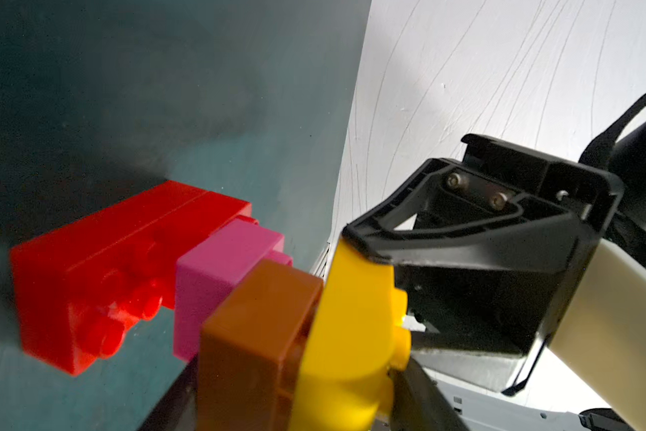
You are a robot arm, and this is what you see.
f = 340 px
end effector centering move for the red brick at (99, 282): 5.6 cm left and 2.4 cm up
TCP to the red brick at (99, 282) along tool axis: 0.8 cm
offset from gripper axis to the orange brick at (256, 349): 1.0 cm left and 2.7 cm up
